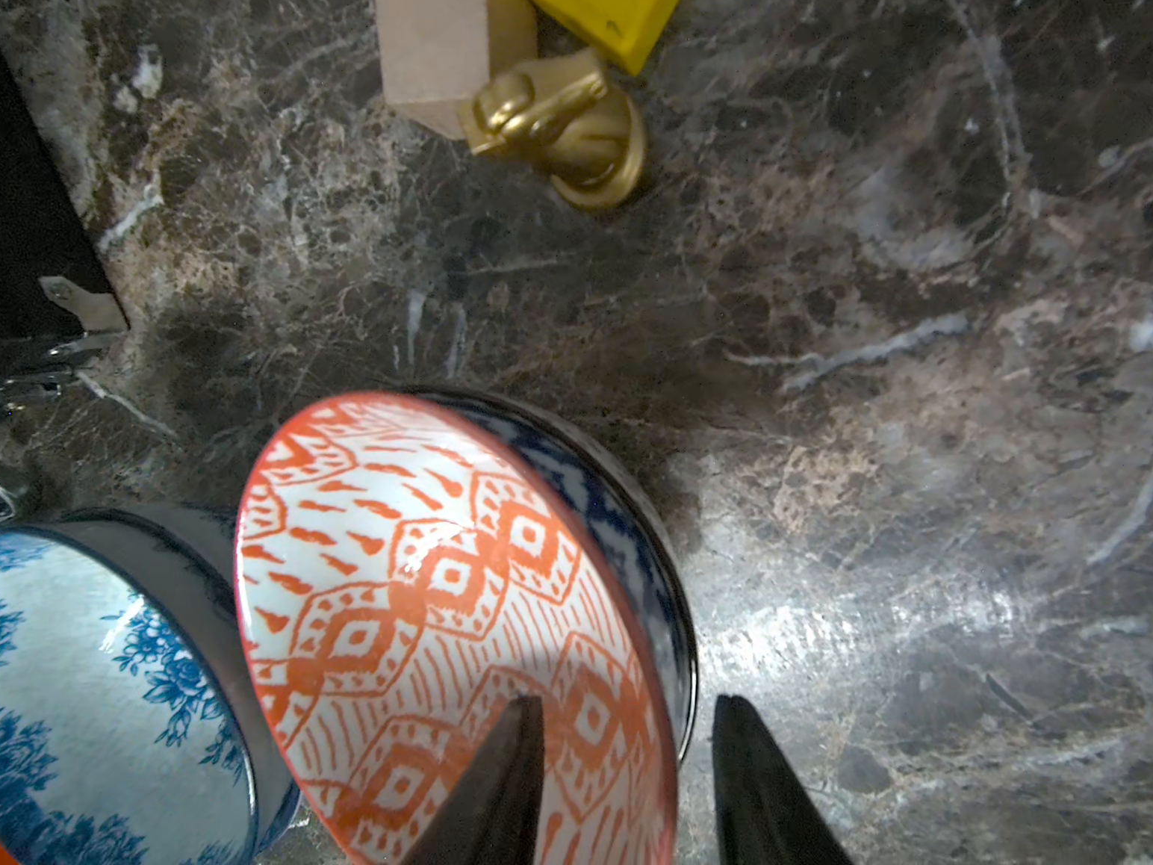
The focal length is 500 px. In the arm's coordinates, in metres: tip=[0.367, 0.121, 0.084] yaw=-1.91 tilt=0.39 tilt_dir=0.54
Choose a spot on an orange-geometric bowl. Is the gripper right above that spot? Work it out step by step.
Orange-geometric bowl: at (437, 588)
Where the gripper would land: (692, 549)
Offset right in the image ≈ -0.062 m
Offset up in the image ≈ 0.001 m
Image right, in the arm's axes = (cos(yaw), sin(yaw)) = (cos(-1.91), sin(-1.91)) = (-0.333, -0.943)
Image up, in the arm's axes = (-sin(yaw), cos(yaw)) = (0.943, -0.333)
Move = offset right × image right + offset up × image up = -0.062 × (-0.333, -0.943) + 0.001 × (0.943, -0.333) = (0.022, 0.058) m
New position = tip + move = (0.367, 0.121) + (0.022, 0.058) = (0.389, 0.179) m
Distance to move = √(0.022² + 0.058²) = 0.062 m
Lined up (within 0.02 m)? 0.062 ≥ 0.02, so no
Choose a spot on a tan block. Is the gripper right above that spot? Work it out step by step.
Tan block: at (434, 38)
Where the gripper would land: (692, 549)
Offset right in the image ≈ -0.061 m
Offset up in the image ≈ 0.129 m
Image right, in the arm's axes = (cos(yaw), sin(yaw)) = (cos(-1.91), sin(-1.91)) = (-0.333, -0.943)
Image up, in the arm's axes = (-sin(yaw), cos(yaw)) = (0.943, -0.333)
Move = offset right × image right + offset up × image up = -0.061 × (-0.333, -0.943) + 0.129 × (0.943, -0.333) = (0.142, 0.015) m
New position = tip + move = (0.367, 0.121) + (0.142, 0.015) = (0.509, 0.136) m
Distance to move = √(0.142² + 0.015²) = 0.143 m
Lined up (within 0.02 m)? 0.143 ≥ 0.02, so no
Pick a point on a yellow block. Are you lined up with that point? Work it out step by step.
Yellow block: at (603, 3)
Where the gripper would land: (692, 549)
Offset right in the image ≈ -0.025 m
Offset up in the image ≈ 0.139 m
Image right, in the arm's axes = (cos(yaw), sin(yaw)) = (cos(-1.91), sin(-1.91)) = (-0.333, -0.943)
Image up, in the arm's axes = (-sin(yaw), cos(yaw)) = (0.943, -0.333)
Move = offset right × image right + offset up × image up = -0.025 × (-0.333, -0.943) + 0.139 × (0.943, -0.333) = (0.139, -0.023) m
New position = tip + move = (0.367, 0.121) + (0.139, -0.023) = (0.506, 0.098) m
Distance to move = √(0.139² + (-0.023)²) = 0.141 m
Lined up (within 0.02 m)? 0.141 ≥ 0.02, so no
